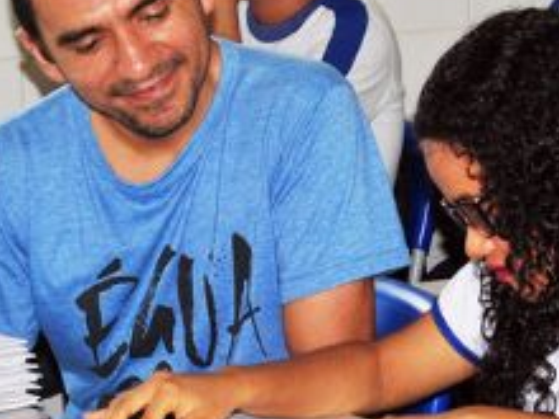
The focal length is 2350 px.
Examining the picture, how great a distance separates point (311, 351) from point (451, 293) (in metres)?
0.16

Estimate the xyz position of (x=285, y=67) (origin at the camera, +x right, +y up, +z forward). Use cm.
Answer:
(1, 16, 258)

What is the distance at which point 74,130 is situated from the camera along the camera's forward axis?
257 cm

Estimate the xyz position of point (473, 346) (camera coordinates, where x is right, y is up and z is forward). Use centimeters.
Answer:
(19, -13, 230)

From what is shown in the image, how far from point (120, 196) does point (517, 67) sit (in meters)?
0.62

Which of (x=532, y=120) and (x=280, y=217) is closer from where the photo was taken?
(x=532, y=120)

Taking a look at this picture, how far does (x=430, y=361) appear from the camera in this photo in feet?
7.59

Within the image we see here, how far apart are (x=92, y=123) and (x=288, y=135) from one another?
22 centimetres

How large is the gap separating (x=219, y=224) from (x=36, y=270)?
8.4 inches

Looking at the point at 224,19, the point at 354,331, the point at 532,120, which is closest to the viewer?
the point at 532,120

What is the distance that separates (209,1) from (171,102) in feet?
0.54

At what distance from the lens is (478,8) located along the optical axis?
4.77 m

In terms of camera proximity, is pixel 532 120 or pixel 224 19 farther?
pixel 224 19

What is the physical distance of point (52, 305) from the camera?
2562mm

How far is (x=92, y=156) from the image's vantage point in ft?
8.37

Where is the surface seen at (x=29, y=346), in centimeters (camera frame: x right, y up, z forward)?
(-26, -14, 240)

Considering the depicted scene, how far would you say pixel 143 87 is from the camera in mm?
2448

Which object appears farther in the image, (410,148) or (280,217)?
(410,148)

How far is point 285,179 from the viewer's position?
98.9 inches

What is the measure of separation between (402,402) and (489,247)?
313 mm

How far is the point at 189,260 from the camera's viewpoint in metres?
2.51

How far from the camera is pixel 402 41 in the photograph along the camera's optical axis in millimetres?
4710

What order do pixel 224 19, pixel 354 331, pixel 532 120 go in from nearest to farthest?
pixel 532 120 < pixel 354 331 < pixel 224 19
